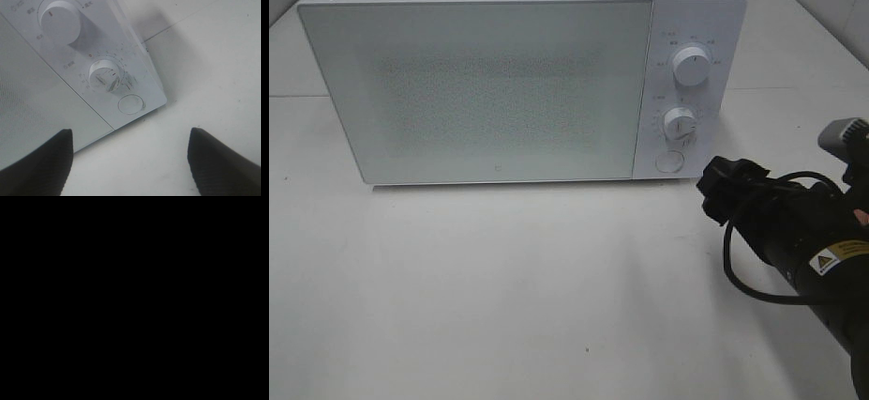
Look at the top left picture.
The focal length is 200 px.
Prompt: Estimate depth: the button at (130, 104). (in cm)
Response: 28.1 cm.

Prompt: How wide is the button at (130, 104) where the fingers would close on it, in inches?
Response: 1.4 in.

